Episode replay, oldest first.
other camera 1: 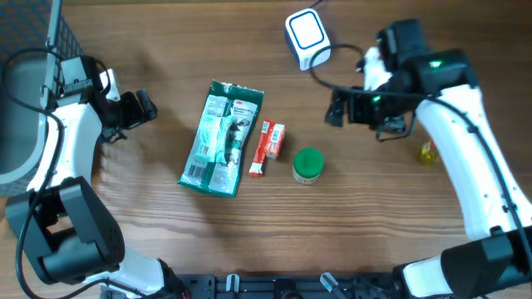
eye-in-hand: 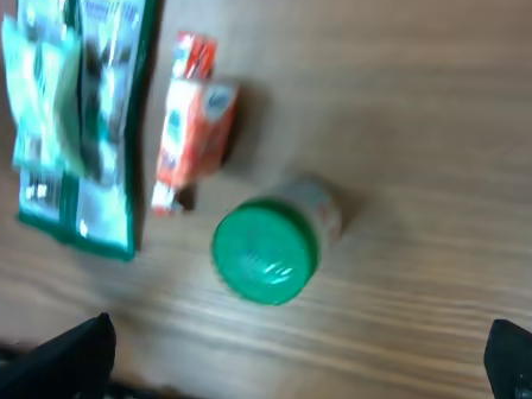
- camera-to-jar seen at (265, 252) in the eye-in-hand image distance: 230 mm
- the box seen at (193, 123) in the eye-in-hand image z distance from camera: 261 mm
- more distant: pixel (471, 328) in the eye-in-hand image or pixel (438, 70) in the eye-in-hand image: pixel (471, 328) in the eye-in-hand image
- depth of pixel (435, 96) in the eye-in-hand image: 242 mm
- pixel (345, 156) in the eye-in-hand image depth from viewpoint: 279 mm
